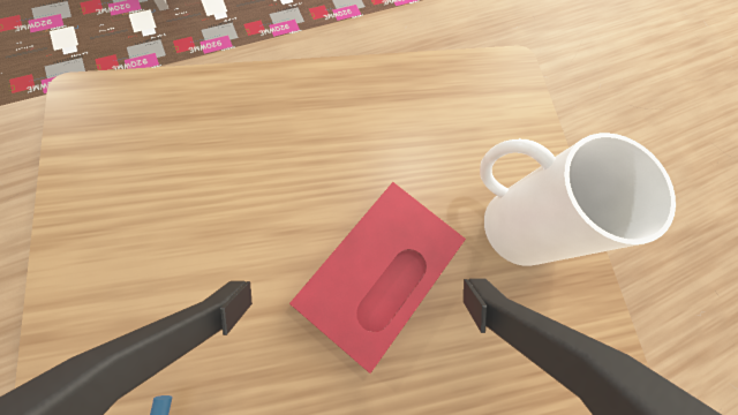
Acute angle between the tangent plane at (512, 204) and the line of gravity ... 0°
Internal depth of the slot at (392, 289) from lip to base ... 0.7cm
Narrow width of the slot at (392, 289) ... 2.9cm
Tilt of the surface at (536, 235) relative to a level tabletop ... 90°
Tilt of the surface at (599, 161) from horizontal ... 90°
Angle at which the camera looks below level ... 72°
